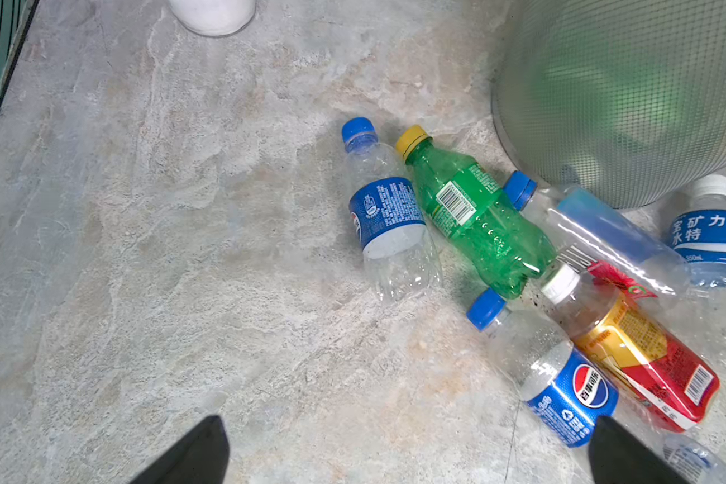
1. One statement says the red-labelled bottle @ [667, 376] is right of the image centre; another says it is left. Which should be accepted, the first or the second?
The first
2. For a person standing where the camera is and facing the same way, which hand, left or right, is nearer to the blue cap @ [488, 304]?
Right
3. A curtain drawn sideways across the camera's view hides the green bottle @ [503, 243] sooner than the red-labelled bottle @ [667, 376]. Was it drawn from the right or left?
Left
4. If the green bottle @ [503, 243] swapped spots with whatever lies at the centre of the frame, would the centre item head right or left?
Right
